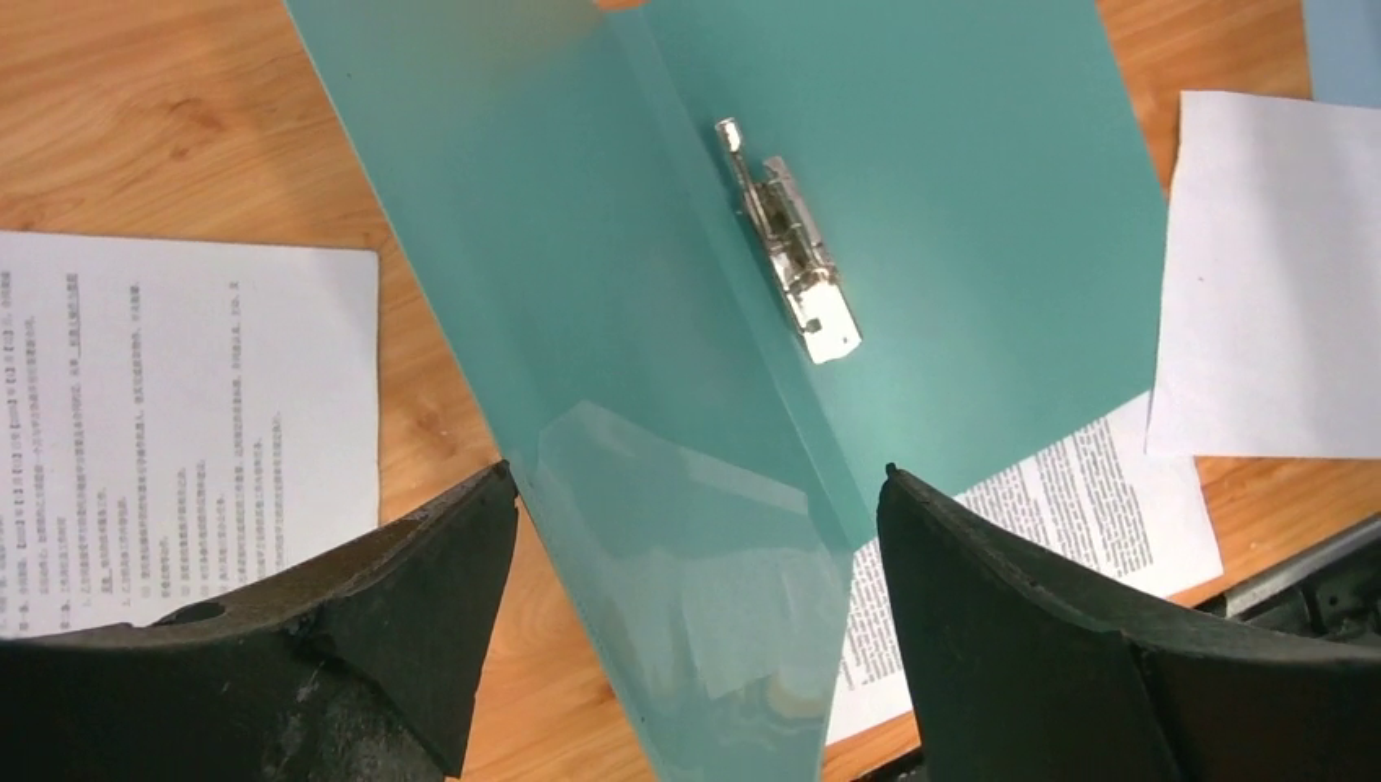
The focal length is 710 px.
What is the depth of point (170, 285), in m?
0.33
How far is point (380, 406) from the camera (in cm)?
35.1
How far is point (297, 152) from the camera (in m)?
0.33
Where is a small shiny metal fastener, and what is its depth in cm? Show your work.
Pixel: (779, 215)
Edges: (762, 247), (815, 224)
Apparent span = √((815 − 762)² + (247 − 224)²) = 58 px
Physical span ≈ 2.9 cm
Depth = focal length × physical span / apparent span = 710 × 2.9 / 58 = 35.5 cm
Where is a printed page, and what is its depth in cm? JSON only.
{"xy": [189, 349], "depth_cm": 33.4}
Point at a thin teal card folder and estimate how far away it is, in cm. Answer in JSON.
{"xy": [1028, 357], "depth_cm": 39.7}
